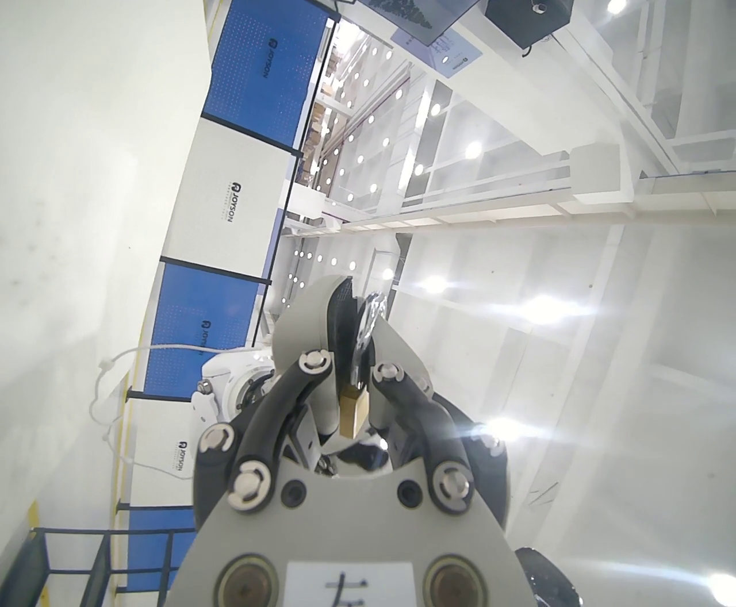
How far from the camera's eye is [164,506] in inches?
137.49

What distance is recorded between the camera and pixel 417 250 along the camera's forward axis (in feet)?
28.33

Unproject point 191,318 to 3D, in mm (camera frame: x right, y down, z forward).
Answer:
(-1813, 157, 2959)

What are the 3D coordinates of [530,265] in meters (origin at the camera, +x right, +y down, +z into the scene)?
(3.711, -0.825, 5.784)

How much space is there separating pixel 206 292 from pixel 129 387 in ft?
4.87

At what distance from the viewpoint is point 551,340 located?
5235 millimetres

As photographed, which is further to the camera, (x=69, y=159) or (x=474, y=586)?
(x=69, y=159)

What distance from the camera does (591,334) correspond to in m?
4.72

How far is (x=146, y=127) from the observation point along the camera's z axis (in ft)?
0.95

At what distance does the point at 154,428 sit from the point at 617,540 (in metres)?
6.99

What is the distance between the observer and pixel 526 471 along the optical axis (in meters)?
5.15

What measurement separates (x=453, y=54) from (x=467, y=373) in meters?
5.96

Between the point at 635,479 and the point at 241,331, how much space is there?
6.20m

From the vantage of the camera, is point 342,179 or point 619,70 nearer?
point 619,70

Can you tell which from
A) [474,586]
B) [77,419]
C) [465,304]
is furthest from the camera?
[465,304]

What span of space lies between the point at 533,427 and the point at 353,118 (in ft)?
41.64

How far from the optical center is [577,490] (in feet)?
14.56

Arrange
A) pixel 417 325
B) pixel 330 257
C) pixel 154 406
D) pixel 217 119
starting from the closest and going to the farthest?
pixel 217 119 < pixel 154 406 < pixel 417 325 < pixel 330 257

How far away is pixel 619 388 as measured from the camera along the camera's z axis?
13.989 ft

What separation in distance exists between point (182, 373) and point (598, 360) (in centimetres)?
640.8

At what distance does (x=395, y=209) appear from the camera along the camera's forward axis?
9300mm

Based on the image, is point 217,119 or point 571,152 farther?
point 571,152

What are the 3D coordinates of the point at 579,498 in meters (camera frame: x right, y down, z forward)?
(3.819, 3.341, 4.372)
